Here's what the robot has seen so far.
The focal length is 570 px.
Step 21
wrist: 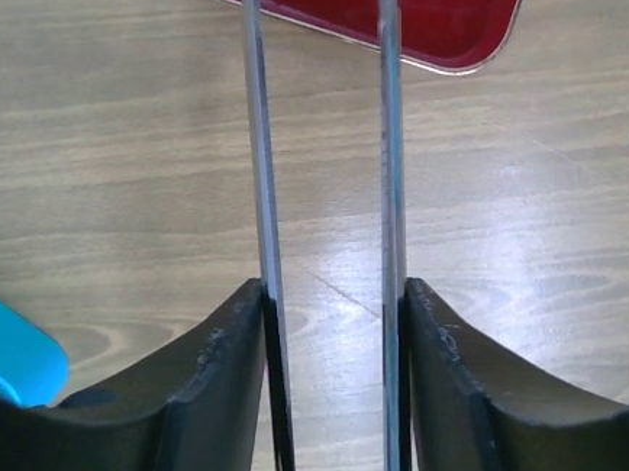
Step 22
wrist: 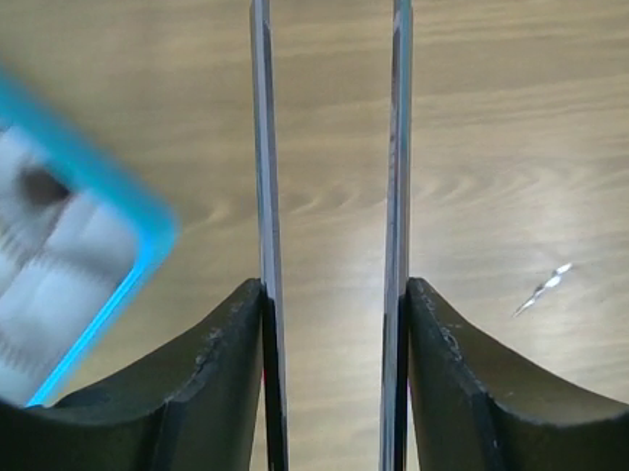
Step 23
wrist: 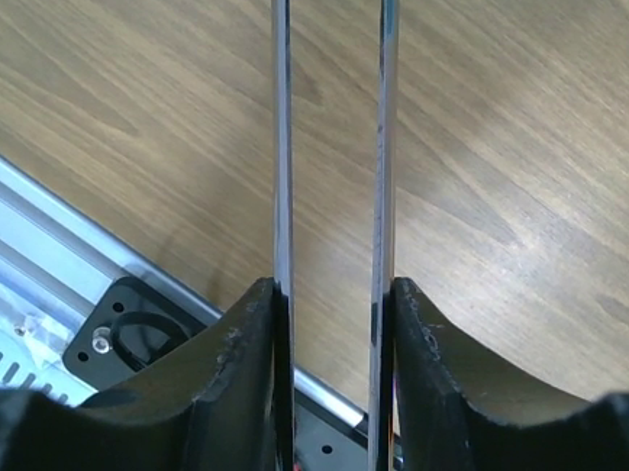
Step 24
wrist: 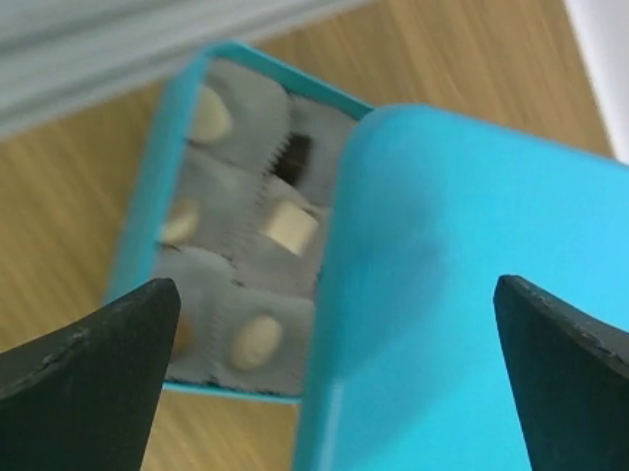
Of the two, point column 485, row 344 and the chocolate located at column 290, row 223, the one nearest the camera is point column 485, row 344.
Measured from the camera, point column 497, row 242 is 20 cm away.
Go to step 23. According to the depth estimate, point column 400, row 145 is 27 cm from the camera.
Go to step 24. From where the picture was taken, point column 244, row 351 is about 34 cm away.
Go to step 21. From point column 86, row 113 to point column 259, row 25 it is 10 cm.
